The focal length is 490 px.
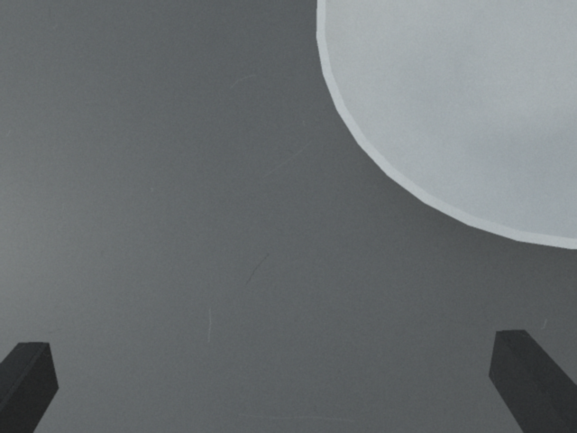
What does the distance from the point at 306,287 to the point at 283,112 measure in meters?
0.079

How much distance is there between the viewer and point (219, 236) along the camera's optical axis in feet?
0.716

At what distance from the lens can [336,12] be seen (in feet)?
0.599

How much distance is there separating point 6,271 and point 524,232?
0.230 meters

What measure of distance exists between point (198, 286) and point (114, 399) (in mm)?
61

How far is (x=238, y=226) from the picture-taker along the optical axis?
0.712 ft

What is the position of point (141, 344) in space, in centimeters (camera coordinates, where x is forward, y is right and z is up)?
(21.7, -6.5, -5.6)

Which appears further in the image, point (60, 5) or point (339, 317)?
point (60, 5)

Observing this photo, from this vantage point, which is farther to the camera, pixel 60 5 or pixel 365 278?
pixel 60 5

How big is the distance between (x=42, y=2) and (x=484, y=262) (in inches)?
10.37

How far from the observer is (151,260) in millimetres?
224

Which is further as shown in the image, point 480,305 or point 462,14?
point 462,14

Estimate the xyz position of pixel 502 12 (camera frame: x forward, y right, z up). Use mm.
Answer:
(203, 88, 84)

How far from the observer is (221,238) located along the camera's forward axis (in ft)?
0.714

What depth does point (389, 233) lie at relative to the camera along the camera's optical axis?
200 mm

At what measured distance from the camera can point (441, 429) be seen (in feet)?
0.595

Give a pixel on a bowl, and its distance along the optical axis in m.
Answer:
(464, 105), 0.199 m

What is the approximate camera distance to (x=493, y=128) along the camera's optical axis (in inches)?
7.66
